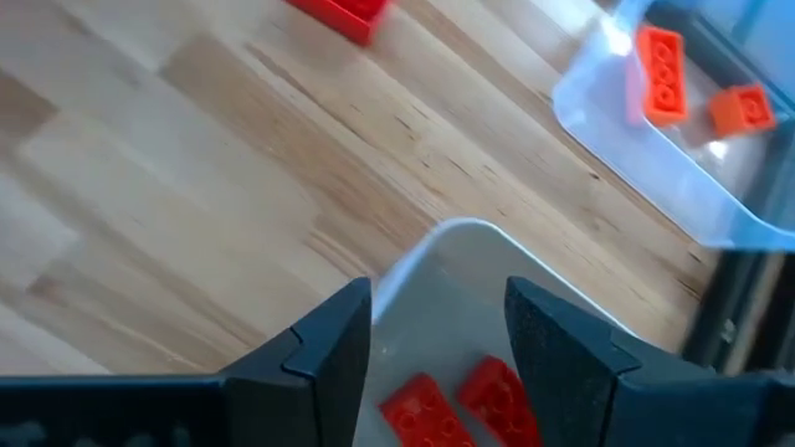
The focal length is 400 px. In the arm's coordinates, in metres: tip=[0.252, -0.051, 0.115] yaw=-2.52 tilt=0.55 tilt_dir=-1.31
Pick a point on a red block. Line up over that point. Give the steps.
Red block: at (420, 416)
Where the gripper would land: (375, 288)
Offset right in the picture: about 0.023 m
Offset up in the picture: about -0.069 m
Picture right, in the arm's axes = (cos(yaw), sin(yaw)) = (cos(-2.52), sin(-2.52)) = (-0.813, -0.582)
Picture up, in the arm's axes = (-sin(yaw), cos(yaw)) = (0.582, -0.813)
Move = offset right * picture right + offset up * picture up = 0.023 * (-0.813, -0.582) + (-0.069) * (0.582, -0.813) = (-0.059, 0.043) m
Target = tip + move = (0.252, -0.051) + (-0.059, 0.043) = (0.193, -0.008) m
Distance to move = sqrt((-0.059)^2 + 0.043^2) = 0.073 m
Lined up already (within 0.02 m)? 0.073 >= 0.02, so no
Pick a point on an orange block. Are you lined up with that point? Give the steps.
Orange block: at (740, 111)
Where the gripper would land: (375, 288)
Offset right in the picture: about 0.266 m
Offset up in the picture: about 0.131 m
Picture right, in the arm's axes = (cos(yaw), sin(yaw)) = (cos(-2.52), sin(-2.52)) = (-0.813, -0.582)
Picture up, in the arm's axes = (-sin(yaw), cos(yaw)) = (0.582, -0.813)
Move = offset right * picture right + offset up * picture up = 0.266 * (-0.813, -0.582) + 0.131 * (0.582, -0.813) = (-0.140, -0.261) m
Target = tip + move = (0.252, -0.051) + (-0.140, -0.261) = (0.112, -0.312) m
Distance to move = sqrt((-0.140)^2 + (-0.261)^2) = 0.296 m
Lined up (within 0.02 m)? 0.296 >= 0.02, so no
